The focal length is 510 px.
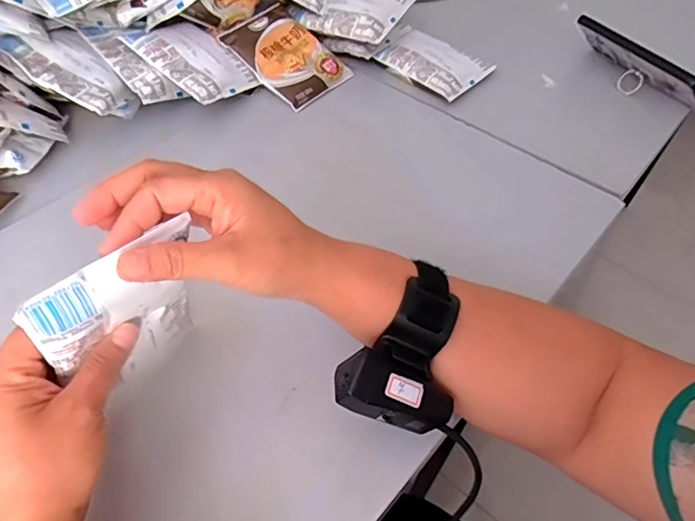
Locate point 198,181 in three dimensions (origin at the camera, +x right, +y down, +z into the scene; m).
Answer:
(-0.081, -0.043, 0.274)

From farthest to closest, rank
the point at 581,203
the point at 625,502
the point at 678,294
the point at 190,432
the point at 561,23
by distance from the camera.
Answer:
the point at 678,294 > the point at 561,23 > the point at 581,203 > the point at 190,432 > the point at 625,502

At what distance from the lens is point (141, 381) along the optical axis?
361 mm

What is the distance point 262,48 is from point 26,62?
0.24 meters

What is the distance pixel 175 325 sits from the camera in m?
0.34

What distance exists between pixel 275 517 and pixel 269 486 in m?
0.02

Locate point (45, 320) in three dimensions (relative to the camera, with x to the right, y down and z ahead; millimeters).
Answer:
(-146, 29, 246)

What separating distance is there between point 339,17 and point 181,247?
0.44 metres

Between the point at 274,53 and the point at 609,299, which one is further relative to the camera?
the point at 609,299

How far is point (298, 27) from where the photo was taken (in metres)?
0.61

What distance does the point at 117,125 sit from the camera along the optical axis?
554 mm

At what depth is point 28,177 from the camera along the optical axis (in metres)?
0.49

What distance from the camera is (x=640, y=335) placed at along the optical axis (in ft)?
5.30

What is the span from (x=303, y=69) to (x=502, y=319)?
0.40 m

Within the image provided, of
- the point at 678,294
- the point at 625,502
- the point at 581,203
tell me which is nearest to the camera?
the point at 625,502

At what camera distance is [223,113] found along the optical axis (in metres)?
0.57

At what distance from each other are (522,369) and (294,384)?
6.12 inches

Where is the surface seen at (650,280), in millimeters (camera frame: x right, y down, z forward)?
(846, 54, 1415)

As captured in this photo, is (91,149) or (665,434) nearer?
(665,434)

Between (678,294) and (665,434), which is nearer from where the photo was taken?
(665,434)

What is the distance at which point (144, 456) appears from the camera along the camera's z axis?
1.108 ft

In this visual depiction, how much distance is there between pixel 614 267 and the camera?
4.875 feet

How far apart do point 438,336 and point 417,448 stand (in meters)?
0.08
